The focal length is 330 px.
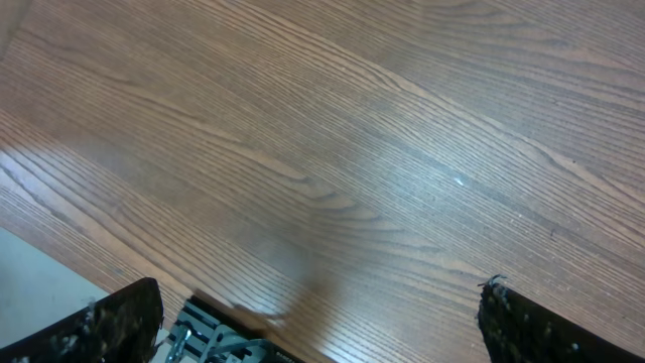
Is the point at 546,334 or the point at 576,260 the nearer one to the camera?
the point at 546,334

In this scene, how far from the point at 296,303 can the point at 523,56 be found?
40.2cm

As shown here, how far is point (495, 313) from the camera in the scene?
0.087m

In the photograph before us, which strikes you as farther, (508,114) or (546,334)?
(508,114)

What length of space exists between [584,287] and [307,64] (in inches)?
16.51

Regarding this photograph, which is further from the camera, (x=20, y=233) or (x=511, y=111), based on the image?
(x=20, y=233)

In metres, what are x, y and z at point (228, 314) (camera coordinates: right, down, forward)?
(-0.121, 0.167, 0.412)

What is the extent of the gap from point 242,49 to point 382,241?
29.9 cm

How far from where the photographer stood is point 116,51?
437 mm

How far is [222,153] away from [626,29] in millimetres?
497

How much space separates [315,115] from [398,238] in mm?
181

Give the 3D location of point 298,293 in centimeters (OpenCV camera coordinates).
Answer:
(-3.1, 13.9, 40.7)

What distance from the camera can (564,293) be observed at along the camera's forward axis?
1.229 ft

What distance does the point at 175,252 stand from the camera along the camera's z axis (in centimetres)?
42.4

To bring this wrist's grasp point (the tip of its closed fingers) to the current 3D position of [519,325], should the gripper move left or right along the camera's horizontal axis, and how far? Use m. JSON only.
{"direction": "right", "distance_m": 0.047}

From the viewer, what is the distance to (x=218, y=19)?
423 millimetres

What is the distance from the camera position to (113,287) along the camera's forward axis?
433 millimetres

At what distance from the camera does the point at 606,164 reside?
1.219ft

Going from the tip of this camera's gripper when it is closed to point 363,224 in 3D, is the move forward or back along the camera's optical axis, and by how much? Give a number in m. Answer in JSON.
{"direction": "forward", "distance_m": 0.304}

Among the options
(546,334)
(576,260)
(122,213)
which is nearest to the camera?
(546,334)

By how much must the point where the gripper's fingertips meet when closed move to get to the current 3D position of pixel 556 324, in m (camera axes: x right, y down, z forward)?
(0.050, -0.004, -0.028)

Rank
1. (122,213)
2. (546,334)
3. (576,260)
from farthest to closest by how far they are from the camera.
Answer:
1. (122,213)
2. (576,260)
3. (546,334)

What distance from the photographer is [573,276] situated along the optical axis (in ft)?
1.226

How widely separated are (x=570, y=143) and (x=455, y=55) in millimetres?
168

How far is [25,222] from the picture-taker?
44.7 centimetres

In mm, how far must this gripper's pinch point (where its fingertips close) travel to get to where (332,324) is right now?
338

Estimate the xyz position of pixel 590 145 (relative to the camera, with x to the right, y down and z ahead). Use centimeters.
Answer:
(30.7, -4.2, 37.4)
